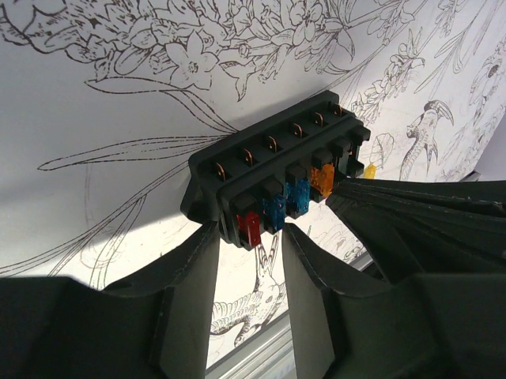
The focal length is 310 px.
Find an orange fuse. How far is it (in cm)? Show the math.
Pixel: (321, 180)
Opposite edges: (322, 166), (322, 197)
Size in the image = 197 − 166 = 31 px
Real size ≈ 1.6 cm
Distance = focal length × real size / size in the image = 310 × 1.6 / 31 = 16.0 cm
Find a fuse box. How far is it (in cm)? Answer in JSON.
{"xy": [277, 170], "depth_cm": 14.0}
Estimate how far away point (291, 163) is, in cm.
14.4
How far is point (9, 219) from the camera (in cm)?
10.4
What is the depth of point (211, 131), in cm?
14.0
